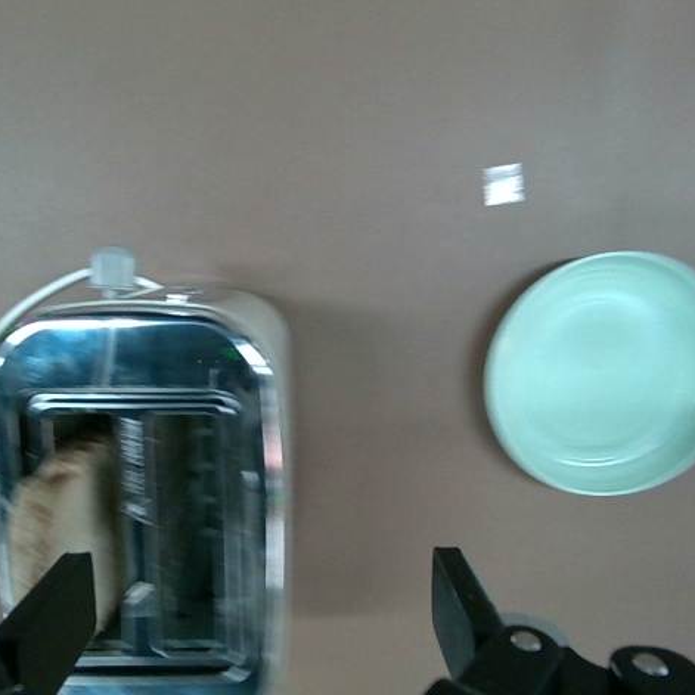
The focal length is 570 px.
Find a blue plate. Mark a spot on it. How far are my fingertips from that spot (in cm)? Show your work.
Where the fingertips would meet: at (266, 563), depth ~ 16.4 cm
Blue plate: at (614, 366), depth ~ 47.0 cm
Forward = object depth - fingertip depth = 47.0 - 16.4 = 30.6 cm
Right of the fingertips ~ 26.8 cm
Down from the fingertips ~ -4.6 cm
Total distance = sqrt(forward**2 + right**2 + down**2) = sqrt(30.6**2 + 26.8**2 + (-4.6)**2) = 40.9 cm
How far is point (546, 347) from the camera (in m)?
0.466
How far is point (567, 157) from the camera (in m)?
0.452
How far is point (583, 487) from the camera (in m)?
0.474
